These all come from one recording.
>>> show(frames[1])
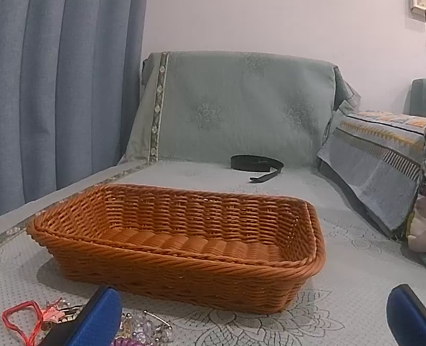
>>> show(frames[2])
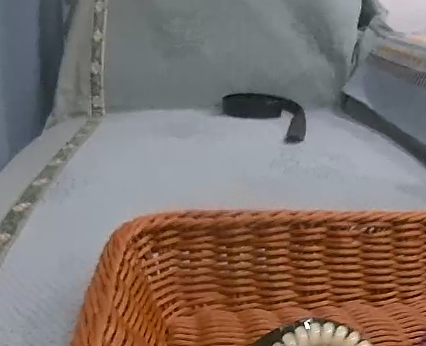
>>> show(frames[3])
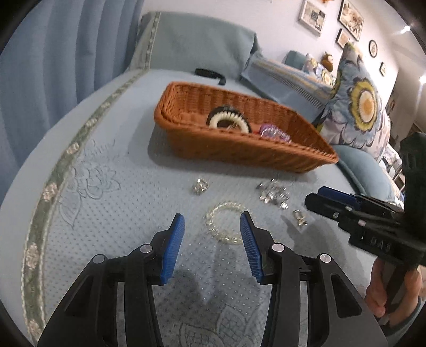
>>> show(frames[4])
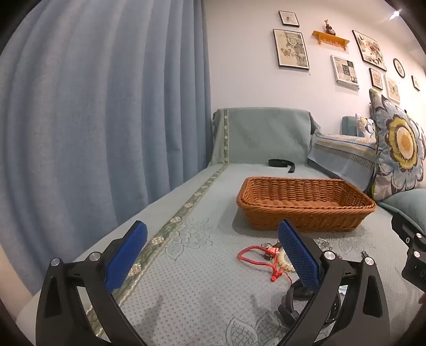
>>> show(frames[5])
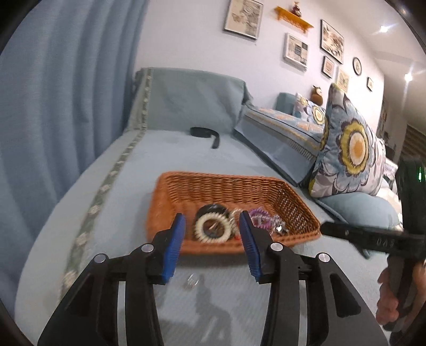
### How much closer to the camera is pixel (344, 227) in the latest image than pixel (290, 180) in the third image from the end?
0.101 meters

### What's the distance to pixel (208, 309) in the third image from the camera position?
0.096 meters

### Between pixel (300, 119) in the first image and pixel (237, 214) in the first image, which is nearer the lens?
pixel (237, 214) in the first image

